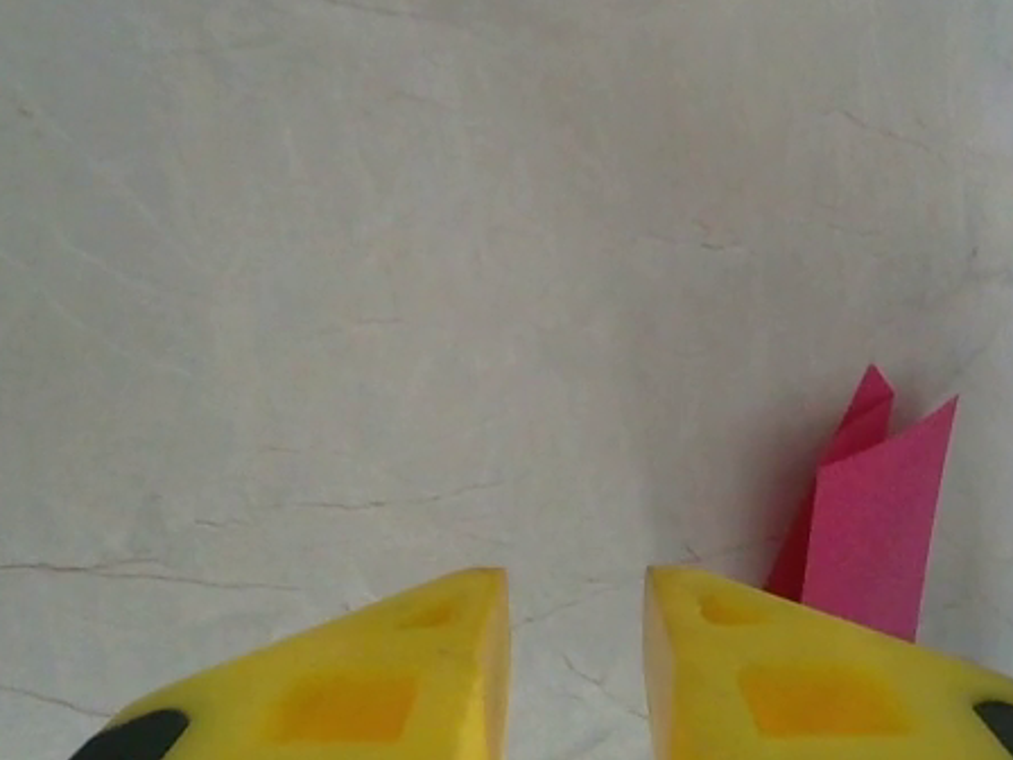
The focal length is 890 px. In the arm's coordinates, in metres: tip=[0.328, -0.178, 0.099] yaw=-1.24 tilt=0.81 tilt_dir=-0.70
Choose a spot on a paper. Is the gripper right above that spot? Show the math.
Paper: pixel (880, 525)
Going straight down, the gripper lands at: (260, 461)
Gap right in the picture ≈ 0.178 m
Gap up in the picture ≈ -0.051 m
Picture right, in the arm's axes = (cos(yaw), sin(yaw)) = (cos(-1.24), sin(-1.24)) = (0.325, -0.946)
Picture up, in the arm's axes = (-sin(yaw), cos(yaw)) = (0.946, 0.325)
Move = gap right × picture right + gap up × picture up = 0.178 × (0.325, -0.946) + (-0.051) × (0.946, 0.325) = (0.010, -0.185) m
Goal = tip + move = (0.328, -0.178) + (0.010, -0.185) = (0.338, -0.363) m
Length of the move = √(0.010² + (-0.185)²) = 0.185 m
Lined up (within 0.02 m)? 0.185 ≥ 0.02, so no
